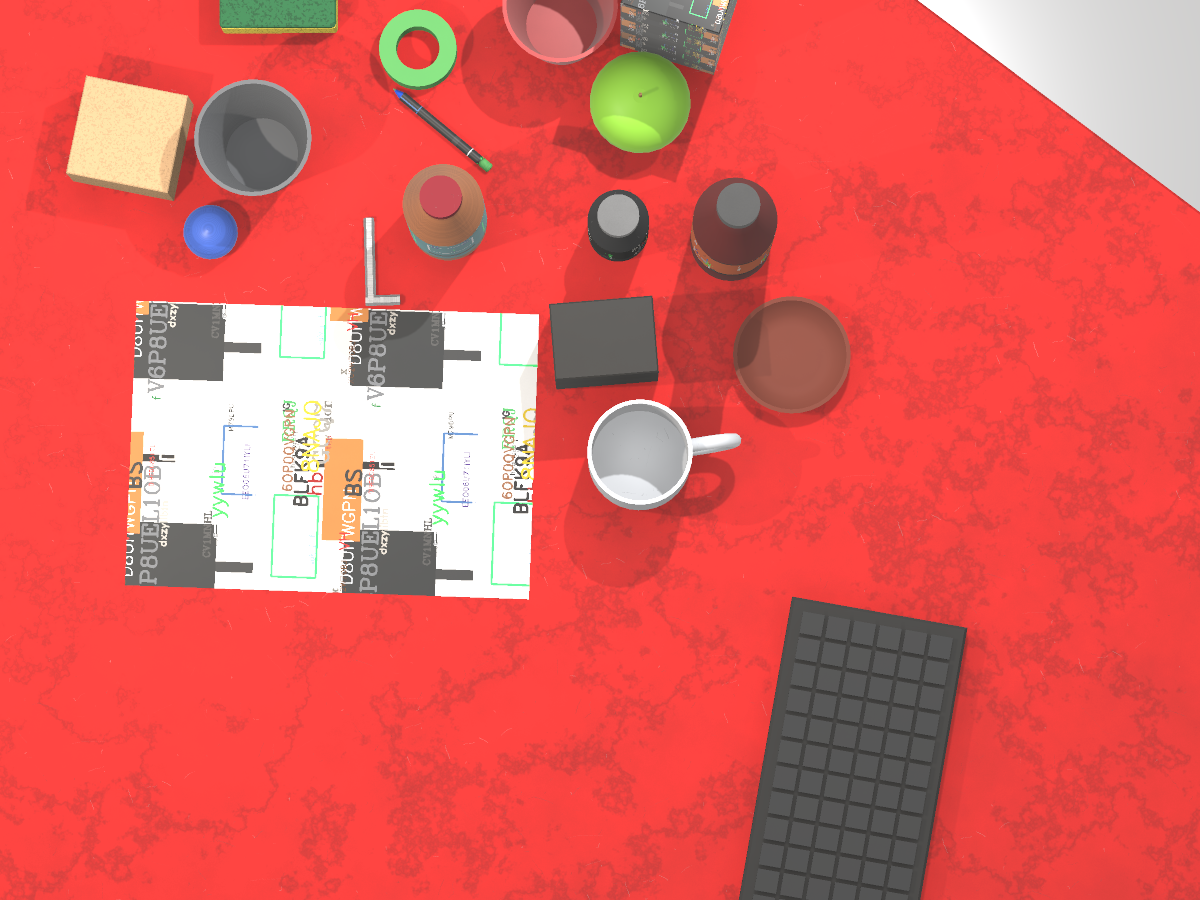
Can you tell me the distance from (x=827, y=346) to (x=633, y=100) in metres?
0.234

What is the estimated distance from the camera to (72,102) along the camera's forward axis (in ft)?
11.954

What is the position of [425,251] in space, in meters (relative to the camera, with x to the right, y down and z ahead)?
(-0.128, -0.146, 3.618)

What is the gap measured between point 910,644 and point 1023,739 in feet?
0.360

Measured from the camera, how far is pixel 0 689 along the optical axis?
3615 millimetres

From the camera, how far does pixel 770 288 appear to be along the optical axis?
3633 millimetres

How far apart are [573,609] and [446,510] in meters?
0.118

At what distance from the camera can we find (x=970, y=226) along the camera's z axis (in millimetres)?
3636

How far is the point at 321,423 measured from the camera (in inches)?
142.80

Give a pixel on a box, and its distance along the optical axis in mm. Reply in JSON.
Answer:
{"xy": [129, 138], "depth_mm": 3590}

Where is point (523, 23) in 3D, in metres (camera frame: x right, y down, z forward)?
(-0.056, -0.314, 3.628)

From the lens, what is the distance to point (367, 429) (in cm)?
362.7

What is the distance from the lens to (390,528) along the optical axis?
362.2 cm

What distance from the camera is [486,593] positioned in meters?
3.619

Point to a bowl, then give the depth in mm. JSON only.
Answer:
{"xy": [791, 354], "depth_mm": 3626}

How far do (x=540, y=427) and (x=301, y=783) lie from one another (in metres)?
0.314
